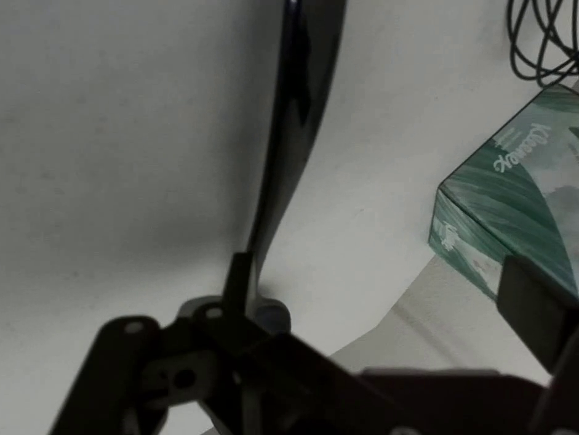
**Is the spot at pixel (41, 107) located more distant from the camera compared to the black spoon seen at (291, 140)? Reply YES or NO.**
NO

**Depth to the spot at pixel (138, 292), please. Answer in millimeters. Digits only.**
148

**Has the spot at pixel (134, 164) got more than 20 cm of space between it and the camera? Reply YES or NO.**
NO

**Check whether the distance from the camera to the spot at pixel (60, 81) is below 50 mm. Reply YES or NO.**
NO

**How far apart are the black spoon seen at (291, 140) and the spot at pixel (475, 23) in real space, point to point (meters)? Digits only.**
0.105

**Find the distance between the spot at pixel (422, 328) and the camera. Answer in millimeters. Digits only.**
680

